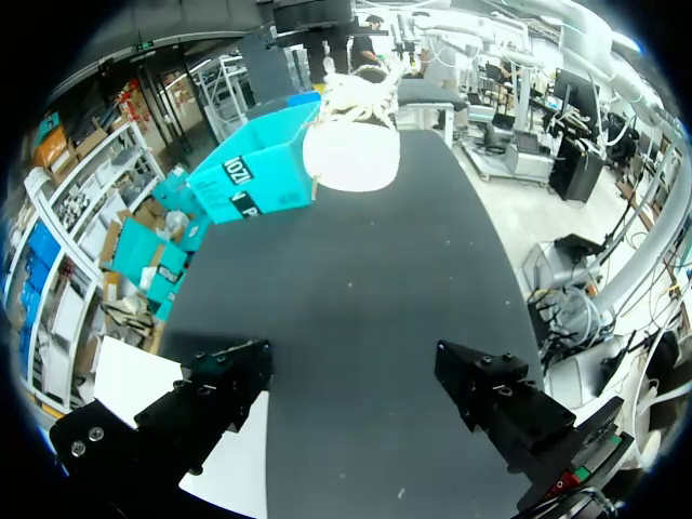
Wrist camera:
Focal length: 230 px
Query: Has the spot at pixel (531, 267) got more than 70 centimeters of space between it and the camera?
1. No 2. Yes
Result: 2.
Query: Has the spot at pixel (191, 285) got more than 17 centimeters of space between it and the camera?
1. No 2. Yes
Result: 2.
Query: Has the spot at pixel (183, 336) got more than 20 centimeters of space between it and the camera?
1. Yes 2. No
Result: 1.
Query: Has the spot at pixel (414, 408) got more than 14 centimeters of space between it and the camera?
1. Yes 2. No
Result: 1.
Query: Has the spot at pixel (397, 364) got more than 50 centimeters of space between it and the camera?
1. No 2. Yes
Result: 1.
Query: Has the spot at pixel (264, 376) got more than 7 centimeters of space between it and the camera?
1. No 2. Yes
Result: 2.
